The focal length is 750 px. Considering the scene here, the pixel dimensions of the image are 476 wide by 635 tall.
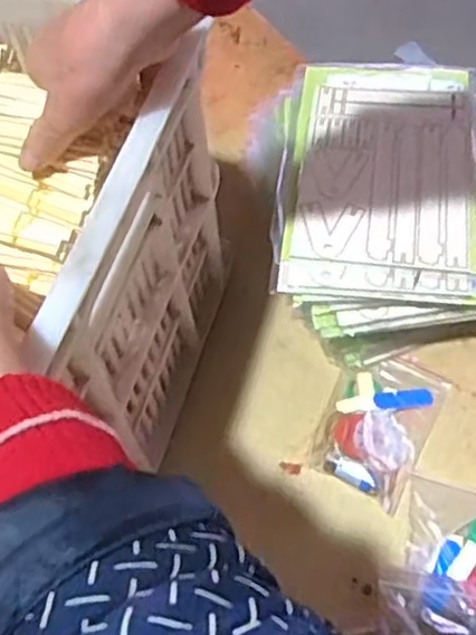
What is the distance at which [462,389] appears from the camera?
58.0cm

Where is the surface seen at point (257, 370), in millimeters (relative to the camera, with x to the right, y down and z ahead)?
(15, 39, 600)

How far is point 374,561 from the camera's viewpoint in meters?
0.527

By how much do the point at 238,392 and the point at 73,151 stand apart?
25.6 centimetres

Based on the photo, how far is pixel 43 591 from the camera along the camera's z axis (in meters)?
0.191

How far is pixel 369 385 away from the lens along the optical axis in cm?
58.1

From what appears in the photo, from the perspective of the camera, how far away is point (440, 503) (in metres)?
0.533

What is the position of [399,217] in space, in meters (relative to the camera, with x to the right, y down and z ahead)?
(0.121, -0.077, 0.558)

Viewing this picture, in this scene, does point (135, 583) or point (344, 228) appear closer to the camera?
point (135, 583)

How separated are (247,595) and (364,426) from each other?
36.8cm

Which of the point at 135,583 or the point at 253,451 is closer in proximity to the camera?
the point at 135,583

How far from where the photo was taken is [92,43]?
0.329 metres

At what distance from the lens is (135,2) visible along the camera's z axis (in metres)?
0.310

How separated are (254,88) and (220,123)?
0.051 meters

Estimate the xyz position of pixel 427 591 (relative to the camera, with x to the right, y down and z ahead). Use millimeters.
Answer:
(116, 166, 492)

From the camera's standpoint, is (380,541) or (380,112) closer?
(380,541)

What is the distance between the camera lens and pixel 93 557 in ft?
0.645

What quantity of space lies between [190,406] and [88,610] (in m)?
0.399

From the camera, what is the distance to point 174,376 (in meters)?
0.571

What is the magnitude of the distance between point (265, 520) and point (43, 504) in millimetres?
357

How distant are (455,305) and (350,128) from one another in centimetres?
17.1

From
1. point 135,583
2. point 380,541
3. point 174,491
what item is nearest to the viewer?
point 135,583

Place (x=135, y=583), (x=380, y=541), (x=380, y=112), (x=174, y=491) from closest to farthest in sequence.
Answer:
(x=135, y=583) → (x=174, y=491) → (x=380, y=541) → (x=380, y=112)
